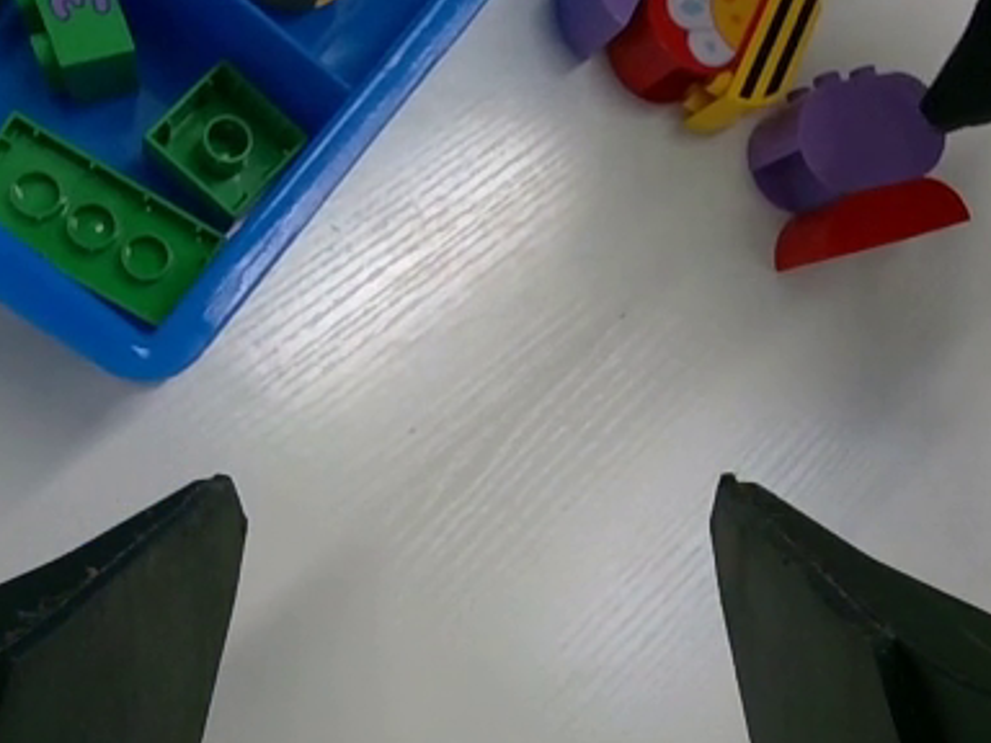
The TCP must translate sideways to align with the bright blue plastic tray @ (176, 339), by 6.5cm to the left.
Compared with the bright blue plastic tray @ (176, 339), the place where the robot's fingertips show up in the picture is lower.
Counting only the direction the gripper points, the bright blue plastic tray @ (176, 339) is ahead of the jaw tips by 6.3cm.
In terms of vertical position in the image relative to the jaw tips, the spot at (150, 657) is further down.
